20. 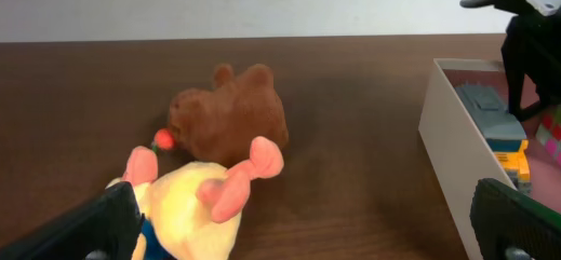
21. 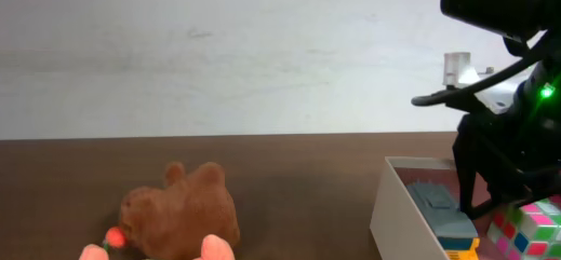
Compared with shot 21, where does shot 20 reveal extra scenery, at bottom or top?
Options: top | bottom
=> bottom
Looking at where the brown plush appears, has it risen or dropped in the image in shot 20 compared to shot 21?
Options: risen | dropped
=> risen
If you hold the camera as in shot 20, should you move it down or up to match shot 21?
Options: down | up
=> up
